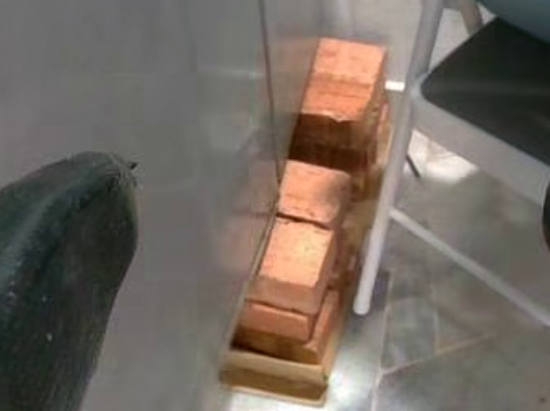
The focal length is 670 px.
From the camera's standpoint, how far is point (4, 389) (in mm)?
66

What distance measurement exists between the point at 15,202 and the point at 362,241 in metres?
0.912

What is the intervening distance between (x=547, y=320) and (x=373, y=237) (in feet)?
0.762

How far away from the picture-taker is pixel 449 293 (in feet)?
3.081

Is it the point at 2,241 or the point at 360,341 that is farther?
the point at 360,341

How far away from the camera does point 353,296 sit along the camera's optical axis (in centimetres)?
93.7

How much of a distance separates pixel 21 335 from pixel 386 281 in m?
0.912

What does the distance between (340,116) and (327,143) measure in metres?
0.052

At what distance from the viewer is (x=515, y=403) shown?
834mm

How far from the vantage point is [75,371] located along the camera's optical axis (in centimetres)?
8.3

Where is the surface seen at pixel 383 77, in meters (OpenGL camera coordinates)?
(0.173, 0.205, -1.048)

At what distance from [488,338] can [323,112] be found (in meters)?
0.384

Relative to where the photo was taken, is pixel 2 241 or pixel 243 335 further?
pixel 243 335

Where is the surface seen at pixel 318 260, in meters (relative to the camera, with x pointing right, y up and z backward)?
(0.051, -0.064, -0.789)

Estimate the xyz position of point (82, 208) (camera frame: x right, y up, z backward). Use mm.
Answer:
(-23, 0, -82)

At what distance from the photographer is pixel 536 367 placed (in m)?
0.862

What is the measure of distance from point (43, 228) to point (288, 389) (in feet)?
2.673

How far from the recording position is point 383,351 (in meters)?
0.885

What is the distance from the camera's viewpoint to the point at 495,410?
83.0cm

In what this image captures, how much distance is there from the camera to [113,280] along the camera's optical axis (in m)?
0.093
